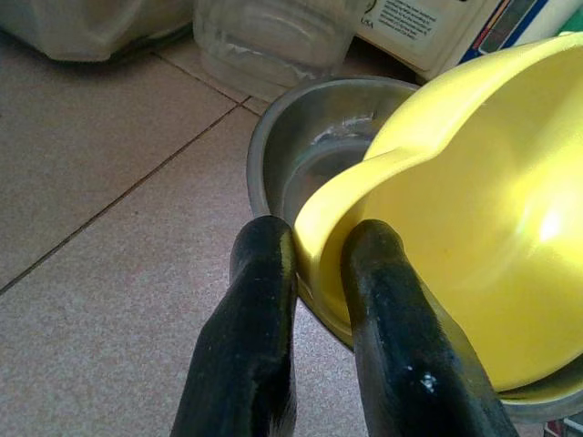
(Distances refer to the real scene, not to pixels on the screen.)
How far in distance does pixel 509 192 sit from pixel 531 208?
1.2 centimetres

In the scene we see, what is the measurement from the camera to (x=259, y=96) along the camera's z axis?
209 mm

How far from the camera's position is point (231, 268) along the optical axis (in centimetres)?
8.8

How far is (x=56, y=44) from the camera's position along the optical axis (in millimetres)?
160

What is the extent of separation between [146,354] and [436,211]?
0.382 feet

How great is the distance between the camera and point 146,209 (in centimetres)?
15.2

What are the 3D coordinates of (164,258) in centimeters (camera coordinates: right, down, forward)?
(-5.0, 1.5, 14.2)

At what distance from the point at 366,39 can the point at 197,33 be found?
0.105 m

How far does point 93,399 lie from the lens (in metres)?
0.110

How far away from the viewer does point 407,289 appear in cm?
6.9

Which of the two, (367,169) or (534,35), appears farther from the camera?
(534,35)

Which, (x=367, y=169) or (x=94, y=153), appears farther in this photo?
(x=94, y=153)

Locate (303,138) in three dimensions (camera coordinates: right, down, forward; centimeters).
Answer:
(0.5, -4.3, 19.5)

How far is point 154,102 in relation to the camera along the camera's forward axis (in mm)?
187

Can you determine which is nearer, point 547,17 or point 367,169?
point 367,169

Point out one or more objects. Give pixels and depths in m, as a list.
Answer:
- shallow steel dish (281,155): 0.184 m

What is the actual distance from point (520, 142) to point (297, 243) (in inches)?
4.13

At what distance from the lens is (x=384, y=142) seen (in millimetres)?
108
